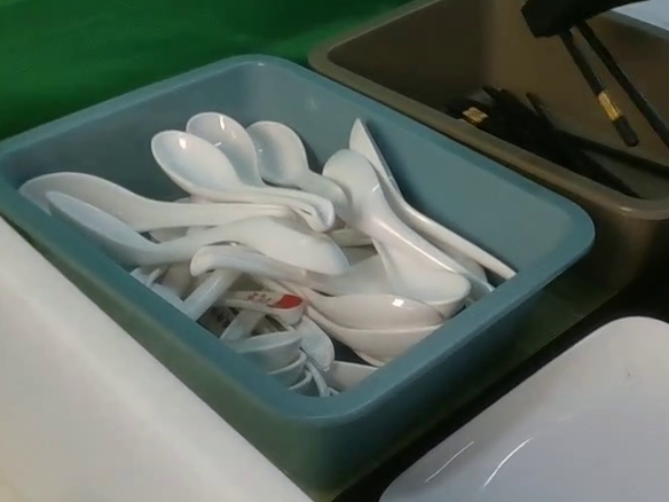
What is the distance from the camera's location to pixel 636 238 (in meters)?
0.606

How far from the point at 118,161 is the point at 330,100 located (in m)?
0.143

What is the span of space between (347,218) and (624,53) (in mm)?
321

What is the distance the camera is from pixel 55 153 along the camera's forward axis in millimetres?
648

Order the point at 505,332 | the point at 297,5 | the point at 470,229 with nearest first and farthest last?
the point at 505,332 → the point at 470,229 → the point at 297,5

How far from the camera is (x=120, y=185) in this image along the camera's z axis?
26.86 inches

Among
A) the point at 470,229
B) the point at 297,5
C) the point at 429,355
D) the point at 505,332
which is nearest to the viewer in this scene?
the point at 429,355

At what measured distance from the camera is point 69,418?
450 mm

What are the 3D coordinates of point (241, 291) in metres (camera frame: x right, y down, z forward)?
(-0.053, 0.023, 0.600)

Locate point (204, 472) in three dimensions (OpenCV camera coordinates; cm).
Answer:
(-4.5, 7.8, 37.2)

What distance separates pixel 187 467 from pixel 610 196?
32.9 centimetres

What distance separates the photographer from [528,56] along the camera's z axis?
857 mm

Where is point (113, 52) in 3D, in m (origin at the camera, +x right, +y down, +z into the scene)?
(-0.142, -0.129, 0.691)

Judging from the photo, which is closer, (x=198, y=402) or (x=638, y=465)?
(x=198, y=402)

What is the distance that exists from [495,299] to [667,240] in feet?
0.553

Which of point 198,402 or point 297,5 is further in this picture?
point 297,5

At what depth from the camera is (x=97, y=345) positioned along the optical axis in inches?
16.56

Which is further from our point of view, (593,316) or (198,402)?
(593,316)

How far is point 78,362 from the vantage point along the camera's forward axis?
1.382 feet

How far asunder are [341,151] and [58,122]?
17.9 cm

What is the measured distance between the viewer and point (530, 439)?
544 millimetres

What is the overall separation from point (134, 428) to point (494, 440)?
211mm

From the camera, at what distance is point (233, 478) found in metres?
0.365
